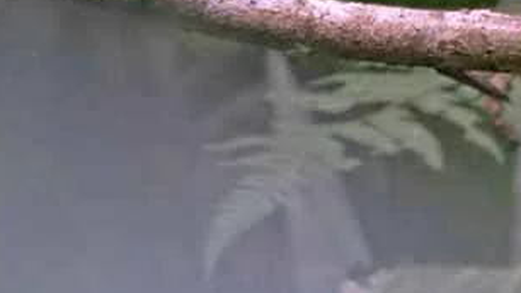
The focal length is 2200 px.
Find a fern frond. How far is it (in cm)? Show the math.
Position in the image: (341, 137)
Opposite edges: (218, 205), (470, 89)
Span in pixels = √((470 − 218)² + (205 − 89)²) = 277 px
True span ≈ 11.5 cm
Distance from the camera = focal length × true span ÷ span in pixels = 2200 × 11.5 ÷ 277 = 91.3 cm
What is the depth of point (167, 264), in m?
0.867
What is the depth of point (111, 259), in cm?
86.0
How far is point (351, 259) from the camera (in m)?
0.934
